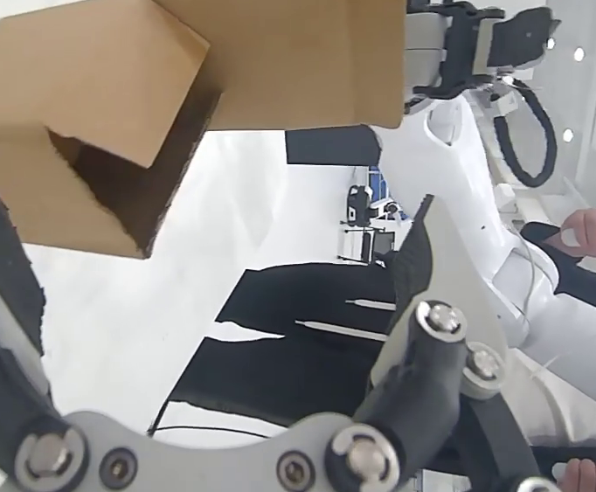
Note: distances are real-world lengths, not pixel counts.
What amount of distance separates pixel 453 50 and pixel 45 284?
25.1 cm

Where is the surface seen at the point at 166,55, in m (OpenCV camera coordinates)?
(-0.049, -0.073, 0.147)

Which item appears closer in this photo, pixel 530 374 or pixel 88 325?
pixel 88 325

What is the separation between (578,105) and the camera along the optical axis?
6.236 metres

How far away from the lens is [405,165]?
1.363 ft

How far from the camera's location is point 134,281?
303mm

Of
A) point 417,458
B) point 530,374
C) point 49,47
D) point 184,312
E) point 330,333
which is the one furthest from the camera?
point 330,333

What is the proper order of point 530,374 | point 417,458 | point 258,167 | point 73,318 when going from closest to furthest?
point 417,458
point 73,318
point 258,167
point 530,374

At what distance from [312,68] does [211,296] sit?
1.027 ft

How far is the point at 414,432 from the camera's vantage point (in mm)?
79

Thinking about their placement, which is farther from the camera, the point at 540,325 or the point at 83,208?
the point at 540,325

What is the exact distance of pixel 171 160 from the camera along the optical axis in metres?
0.167

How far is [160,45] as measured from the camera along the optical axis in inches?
5.75

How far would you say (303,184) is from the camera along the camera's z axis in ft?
12.600

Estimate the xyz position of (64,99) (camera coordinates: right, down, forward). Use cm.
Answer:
(-7.4, -4.6, 11.8)

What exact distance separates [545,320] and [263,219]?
0.355 meters

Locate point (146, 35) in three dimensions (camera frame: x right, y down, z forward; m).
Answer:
(-0.057, -0.080, 0.143)

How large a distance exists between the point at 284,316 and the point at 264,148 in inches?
20.77

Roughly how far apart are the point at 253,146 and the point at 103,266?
0.304 m

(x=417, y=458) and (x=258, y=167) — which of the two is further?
(x=258, y=167)

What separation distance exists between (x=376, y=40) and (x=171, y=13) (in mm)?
82

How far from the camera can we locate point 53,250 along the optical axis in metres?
0.221

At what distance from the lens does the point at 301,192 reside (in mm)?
3791
